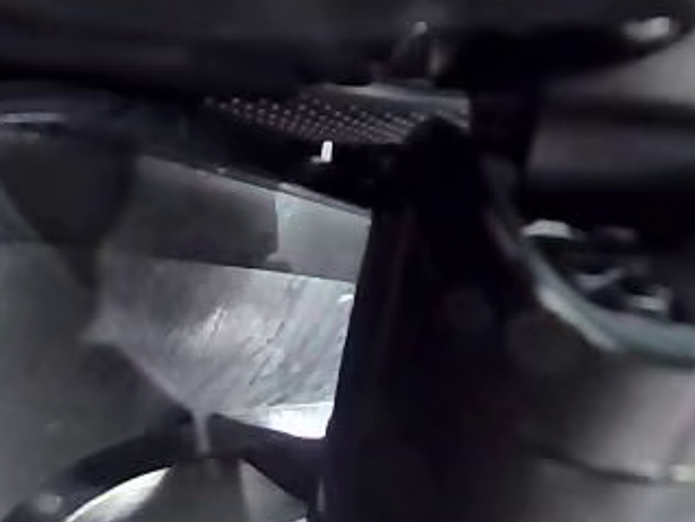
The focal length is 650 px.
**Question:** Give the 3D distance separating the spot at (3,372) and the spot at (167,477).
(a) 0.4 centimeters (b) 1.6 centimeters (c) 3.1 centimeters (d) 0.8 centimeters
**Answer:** c

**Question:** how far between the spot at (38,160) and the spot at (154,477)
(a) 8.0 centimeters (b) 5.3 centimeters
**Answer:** b

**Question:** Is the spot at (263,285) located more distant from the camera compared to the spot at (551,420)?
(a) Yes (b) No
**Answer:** a

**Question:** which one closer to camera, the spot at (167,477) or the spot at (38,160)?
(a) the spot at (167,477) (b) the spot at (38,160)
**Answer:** b

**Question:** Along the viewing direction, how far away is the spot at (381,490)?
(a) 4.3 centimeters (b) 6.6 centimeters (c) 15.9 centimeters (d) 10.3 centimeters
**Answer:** b

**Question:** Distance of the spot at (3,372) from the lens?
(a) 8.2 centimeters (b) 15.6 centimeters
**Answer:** a

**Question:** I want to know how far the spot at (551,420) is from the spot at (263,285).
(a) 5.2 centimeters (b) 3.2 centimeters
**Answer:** a

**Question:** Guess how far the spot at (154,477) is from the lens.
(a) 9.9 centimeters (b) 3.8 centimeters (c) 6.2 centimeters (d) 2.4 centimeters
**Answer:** a

